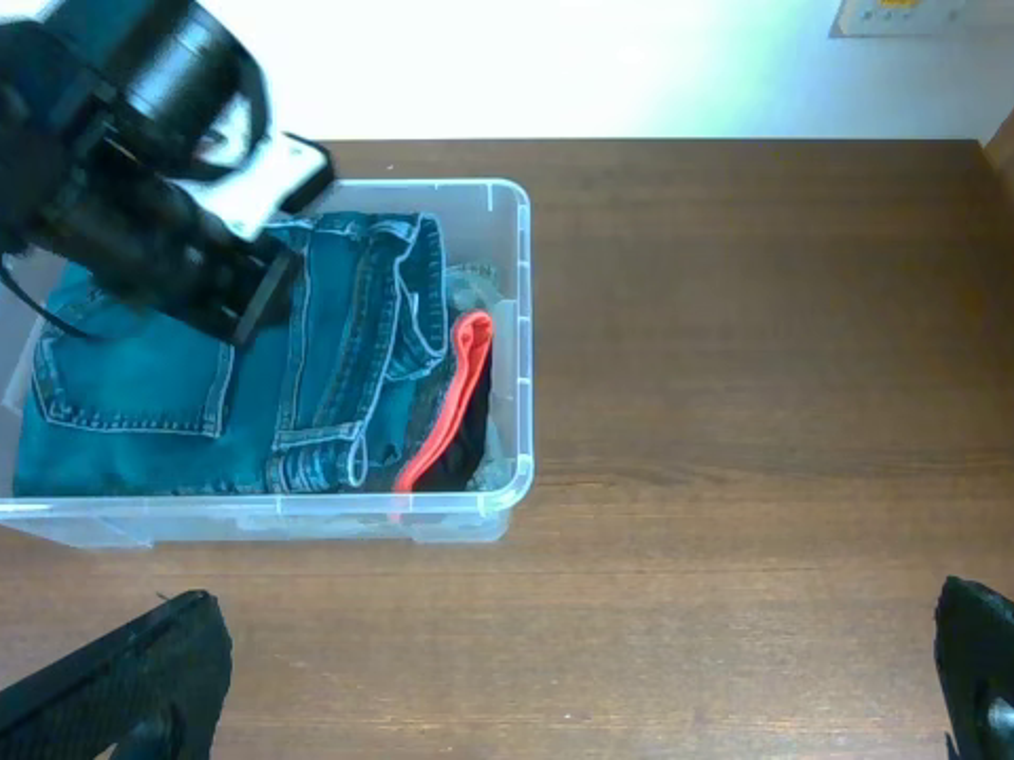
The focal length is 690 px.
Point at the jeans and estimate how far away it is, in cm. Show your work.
Pixel: (176, 414)
Edges: (34, 358), (446, 351)
Size in pixels = √((446 − 34)² + (358 − 351)²) = 412 px
Real size ≈ 29.6 cm
Distance from the camera = focal length × real size / size in pixels = 690 × 29.6 / 412 = 49.6 cm
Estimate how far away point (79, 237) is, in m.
0.304
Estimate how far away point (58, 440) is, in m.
0.467
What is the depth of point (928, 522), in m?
0.565
